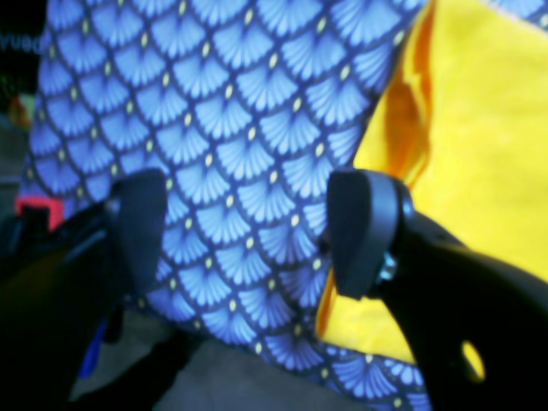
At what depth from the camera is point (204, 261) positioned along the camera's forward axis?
0.18 m

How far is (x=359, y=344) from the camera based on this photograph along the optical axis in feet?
0.53

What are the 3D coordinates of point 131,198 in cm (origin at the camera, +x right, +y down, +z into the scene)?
(-4.0, -0.2, 8.4)

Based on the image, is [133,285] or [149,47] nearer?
[133,285]

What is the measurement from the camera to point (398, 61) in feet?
0.51

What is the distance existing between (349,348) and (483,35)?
15.2cm

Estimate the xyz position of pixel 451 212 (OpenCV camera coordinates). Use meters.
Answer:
(0.082, 0.003, 0.150)

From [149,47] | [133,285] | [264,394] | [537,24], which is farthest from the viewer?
[264,394]

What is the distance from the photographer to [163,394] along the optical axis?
2.780 ft

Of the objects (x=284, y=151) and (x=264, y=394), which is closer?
(x=284, y=151)

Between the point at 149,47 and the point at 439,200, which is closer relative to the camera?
the point at 439,200

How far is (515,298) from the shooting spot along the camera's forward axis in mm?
55

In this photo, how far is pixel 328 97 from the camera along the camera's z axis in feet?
0.53

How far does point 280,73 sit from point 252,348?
154 millimetres

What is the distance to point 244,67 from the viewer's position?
0.17m

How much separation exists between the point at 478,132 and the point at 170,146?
0.15 meters

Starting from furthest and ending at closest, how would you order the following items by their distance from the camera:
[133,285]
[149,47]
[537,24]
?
[149,47] > [537,24] > [133,285]

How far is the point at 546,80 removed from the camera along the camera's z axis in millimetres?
136

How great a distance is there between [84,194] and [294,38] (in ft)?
0.51

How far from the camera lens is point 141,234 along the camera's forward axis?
0.09 m

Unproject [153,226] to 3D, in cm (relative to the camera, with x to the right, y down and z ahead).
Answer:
(-3.9, 0.7, 9.7)

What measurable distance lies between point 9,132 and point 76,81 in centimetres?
120.0

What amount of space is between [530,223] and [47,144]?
10.51 inches
